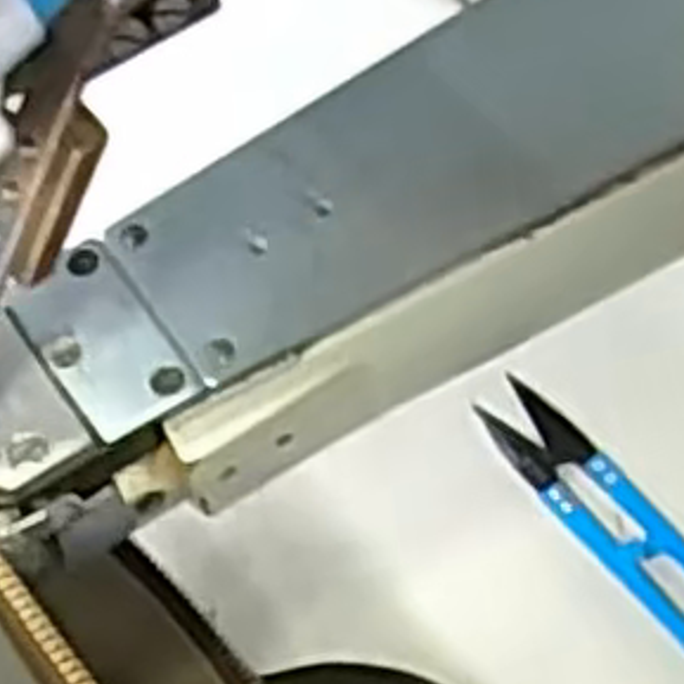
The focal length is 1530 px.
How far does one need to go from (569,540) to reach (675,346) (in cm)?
6.8

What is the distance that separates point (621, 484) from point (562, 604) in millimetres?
39

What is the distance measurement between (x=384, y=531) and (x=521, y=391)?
56 mm

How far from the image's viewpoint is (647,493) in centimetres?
41.2

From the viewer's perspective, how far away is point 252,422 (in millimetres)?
294

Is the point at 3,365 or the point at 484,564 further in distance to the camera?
the point at 484,564

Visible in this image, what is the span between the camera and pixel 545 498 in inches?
16.25

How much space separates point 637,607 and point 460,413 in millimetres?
78

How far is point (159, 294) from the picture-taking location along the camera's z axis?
29.6cm

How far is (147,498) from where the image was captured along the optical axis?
0.297 meters

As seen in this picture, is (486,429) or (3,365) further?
(486,429)

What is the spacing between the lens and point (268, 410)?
0.295 meters

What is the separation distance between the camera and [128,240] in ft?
1.005

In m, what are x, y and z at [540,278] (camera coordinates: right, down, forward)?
(0.040, -0.013, 0.306)

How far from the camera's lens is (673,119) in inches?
12.05

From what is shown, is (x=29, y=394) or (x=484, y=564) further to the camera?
(x=484, y=564)

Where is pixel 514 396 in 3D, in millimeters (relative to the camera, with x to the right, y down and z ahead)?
(49, 15, 431)

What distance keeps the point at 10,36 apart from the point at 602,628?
0.258m

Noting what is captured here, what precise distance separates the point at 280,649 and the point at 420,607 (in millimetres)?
39

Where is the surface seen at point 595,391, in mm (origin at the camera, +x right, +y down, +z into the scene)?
(72, 14, 428)

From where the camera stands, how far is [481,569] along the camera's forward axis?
0.407 metres
